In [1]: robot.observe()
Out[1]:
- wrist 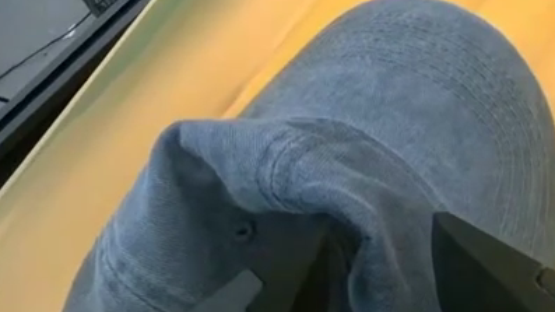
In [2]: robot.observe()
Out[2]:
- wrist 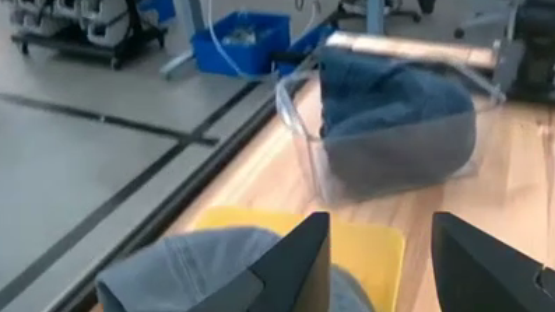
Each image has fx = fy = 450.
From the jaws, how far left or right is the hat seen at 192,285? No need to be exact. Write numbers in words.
left: ten centimetres

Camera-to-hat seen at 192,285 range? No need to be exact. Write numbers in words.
twenty-seven centimetres

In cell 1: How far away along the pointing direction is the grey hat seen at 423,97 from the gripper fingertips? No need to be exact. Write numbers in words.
four centimetres

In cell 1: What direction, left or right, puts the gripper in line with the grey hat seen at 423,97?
right

